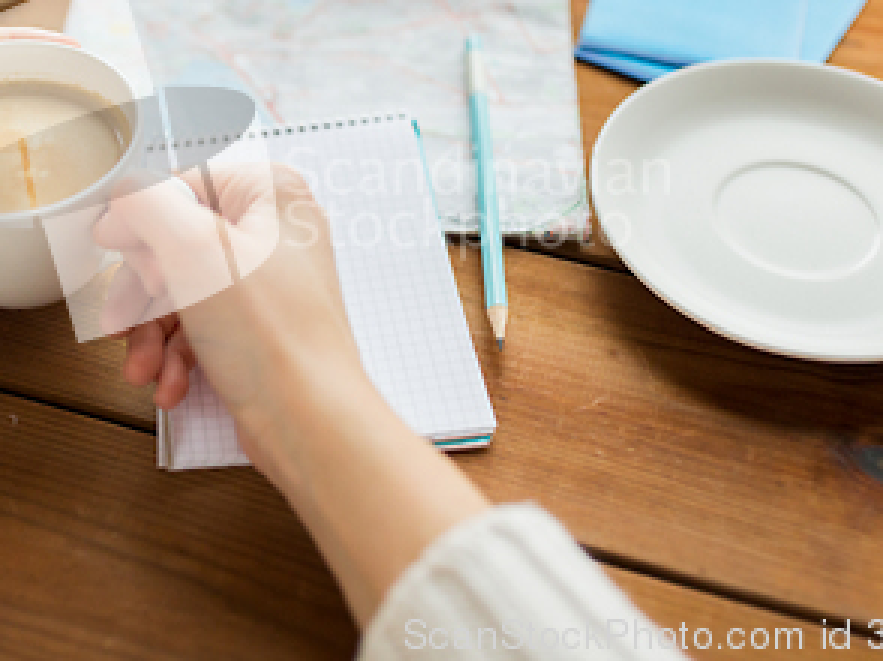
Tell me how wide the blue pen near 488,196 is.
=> about 0.6 cm
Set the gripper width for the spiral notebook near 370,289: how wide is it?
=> about 11.0 cm
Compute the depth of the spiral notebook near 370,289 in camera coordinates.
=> about 49.3 cm
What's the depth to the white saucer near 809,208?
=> about 50.2 cm
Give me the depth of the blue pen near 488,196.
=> about 52.0 cm
